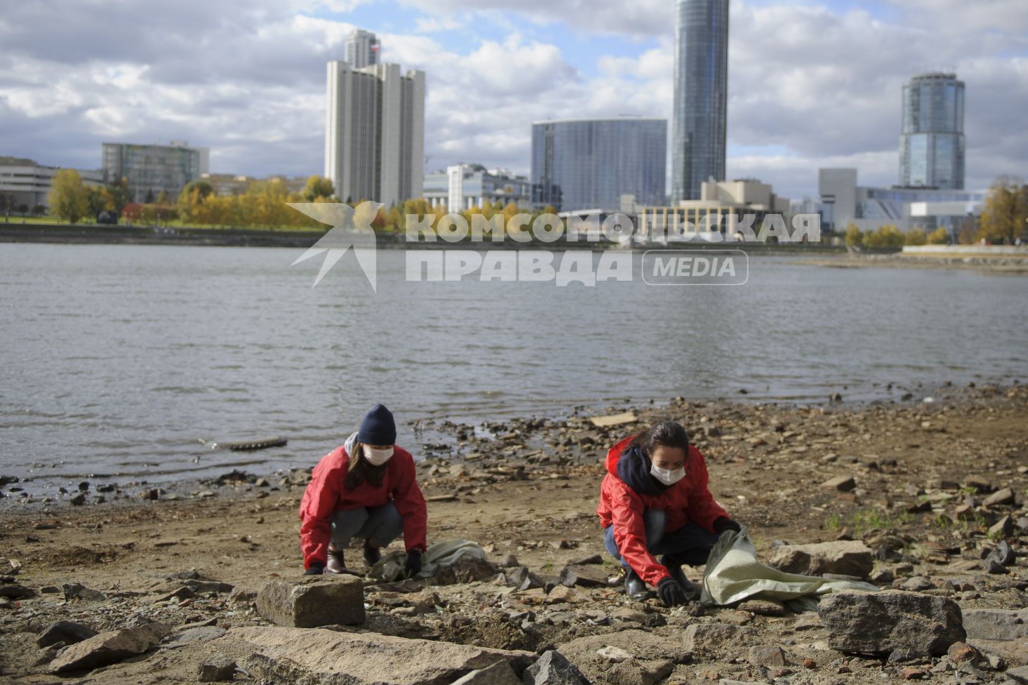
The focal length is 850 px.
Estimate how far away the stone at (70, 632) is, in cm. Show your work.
Edges: (36, 639), (97, 632)
Actual size ~ 35.7 cm
Apparent size = sqrt((97 - 36)**2 + (639 - 632)**2) = 61 px
Depth = focal length * actual size / apparent size = 850 * 35.7 / 61 = 497.5 cm
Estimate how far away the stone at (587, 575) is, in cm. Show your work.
Edges: (560, 575), (608, 577)
Actual size ~ 37.3 cm
Apparent size = sqrt((608 - 560)**2 + (577 - 575)**2) = 48 px
Depth = focal length * actual size / apparent size = 850 * 37.3 / 48 = 660.5 cm
